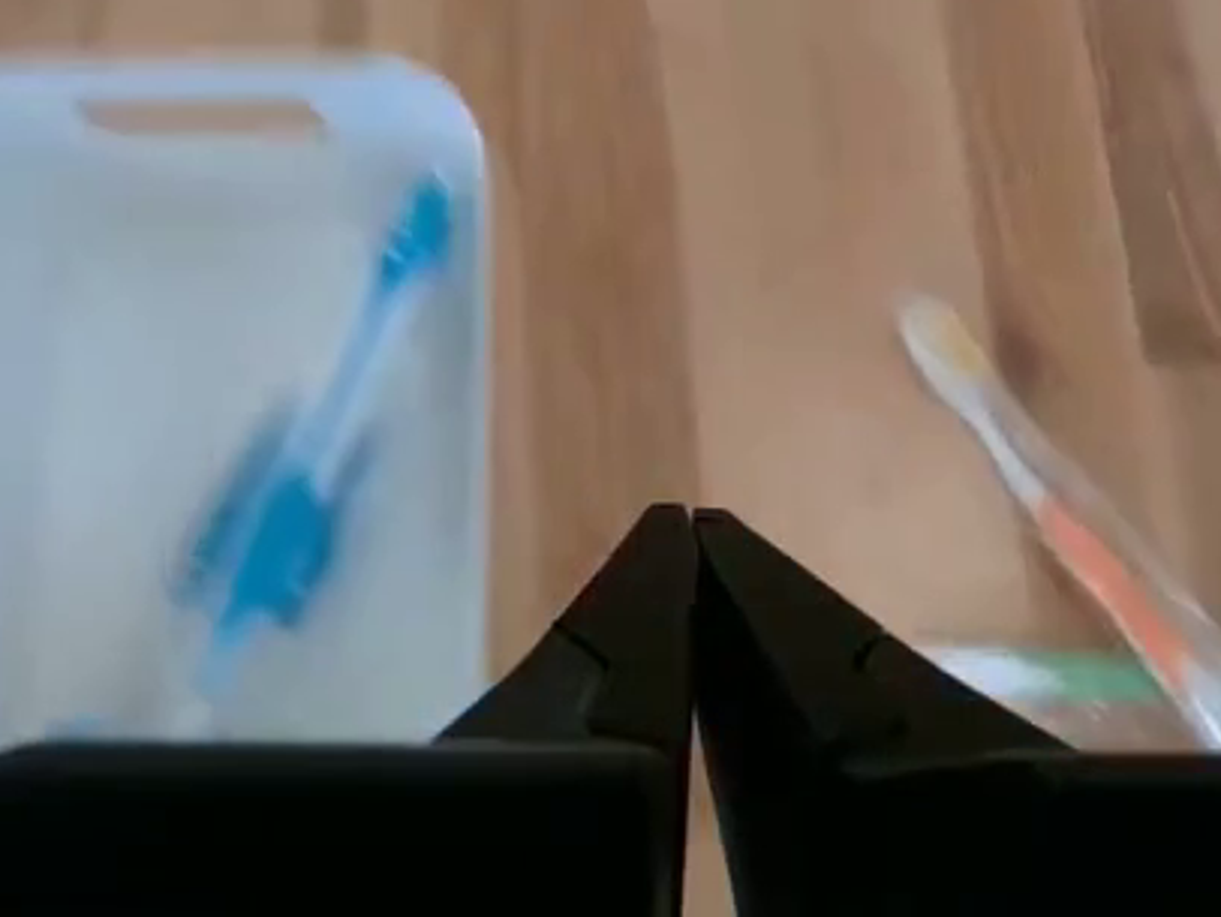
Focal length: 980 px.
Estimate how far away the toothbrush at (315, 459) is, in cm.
27.1
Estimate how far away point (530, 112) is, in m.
0.293
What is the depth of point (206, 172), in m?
0.279
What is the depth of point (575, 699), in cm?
6.3
